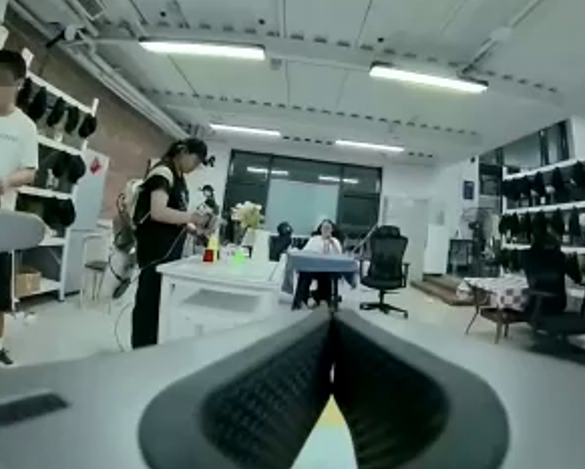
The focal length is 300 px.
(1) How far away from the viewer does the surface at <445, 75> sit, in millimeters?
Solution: I'd estimate 2311 millimeters.
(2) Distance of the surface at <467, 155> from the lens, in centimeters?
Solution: Close to 472.7 centimeters.
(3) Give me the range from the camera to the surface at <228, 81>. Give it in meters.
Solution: The depth is 3.866 meters.
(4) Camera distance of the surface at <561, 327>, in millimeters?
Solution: About 1918 millimeters.
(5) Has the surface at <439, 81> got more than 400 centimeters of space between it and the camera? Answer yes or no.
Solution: No
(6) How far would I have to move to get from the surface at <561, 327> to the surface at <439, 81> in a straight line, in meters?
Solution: 2.402 meters or so.
